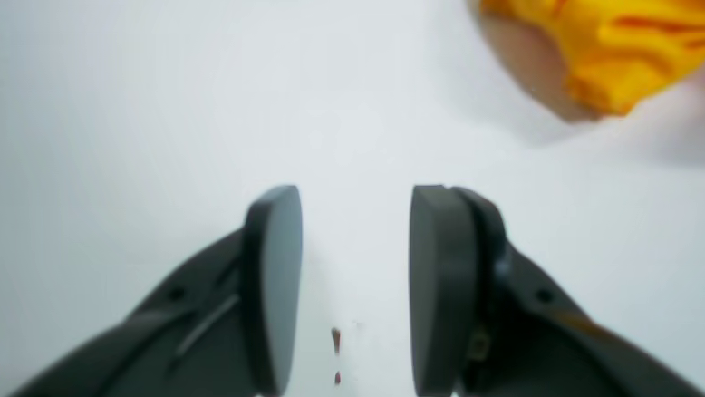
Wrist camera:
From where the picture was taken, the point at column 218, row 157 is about 27 cm away.
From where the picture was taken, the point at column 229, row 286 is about 9 cm away.
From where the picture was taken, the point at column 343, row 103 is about 27 cm away.
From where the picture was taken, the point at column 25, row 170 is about 29 cm away.
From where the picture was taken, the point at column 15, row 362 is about 23 cm away.
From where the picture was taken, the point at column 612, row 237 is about 20 cm away.
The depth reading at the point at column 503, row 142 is 24 cm.
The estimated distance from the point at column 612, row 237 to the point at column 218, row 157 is 19 cm.
